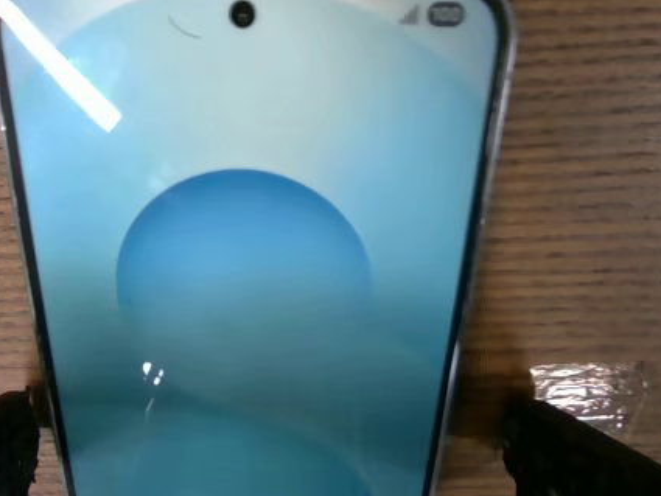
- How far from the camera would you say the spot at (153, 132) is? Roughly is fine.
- Around 0.07 m
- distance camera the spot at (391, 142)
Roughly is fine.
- Around 0.07 m
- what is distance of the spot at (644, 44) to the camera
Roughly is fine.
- Around 0.08 m
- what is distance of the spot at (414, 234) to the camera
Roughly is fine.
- Around 0.08 m
